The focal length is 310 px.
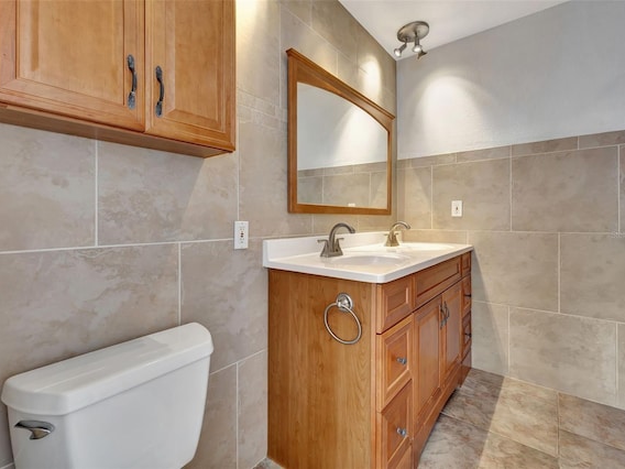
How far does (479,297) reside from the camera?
2.27 meters

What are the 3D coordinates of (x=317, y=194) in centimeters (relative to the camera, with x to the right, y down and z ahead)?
(2, -21, 166)

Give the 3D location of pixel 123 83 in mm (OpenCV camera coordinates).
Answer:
(-440, -352, 707)

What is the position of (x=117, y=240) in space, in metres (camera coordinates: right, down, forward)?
(-0.58, 0.02, 0.90)

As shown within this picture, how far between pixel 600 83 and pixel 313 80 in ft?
5.51

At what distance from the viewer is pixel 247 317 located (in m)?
1.31

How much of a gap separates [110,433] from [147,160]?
749mm

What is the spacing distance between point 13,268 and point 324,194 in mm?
1301

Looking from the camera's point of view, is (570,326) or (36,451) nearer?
(36,451)

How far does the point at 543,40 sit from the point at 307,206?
1.88 m

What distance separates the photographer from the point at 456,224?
234cm

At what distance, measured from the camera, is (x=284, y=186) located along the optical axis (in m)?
1.47

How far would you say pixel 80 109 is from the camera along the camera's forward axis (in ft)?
2.11

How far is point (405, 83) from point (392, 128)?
1.32 feet

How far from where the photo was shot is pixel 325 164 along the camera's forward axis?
174 cm

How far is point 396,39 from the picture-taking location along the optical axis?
226 cm

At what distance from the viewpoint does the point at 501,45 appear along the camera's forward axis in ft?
7.13

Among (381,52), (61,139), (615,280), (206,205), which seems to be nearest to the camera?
(61,139)

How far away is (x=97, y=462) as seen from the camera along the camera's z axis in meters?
0.69

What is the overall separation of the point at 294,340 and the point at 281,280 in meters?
0.26

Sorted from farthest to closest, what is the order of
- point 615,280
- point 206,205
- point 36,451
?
point 615,280, point 206,205, point 36,451

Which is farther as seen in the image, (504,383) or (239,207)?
(504,383)

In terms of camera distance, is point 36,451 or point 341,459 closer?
point 36,451
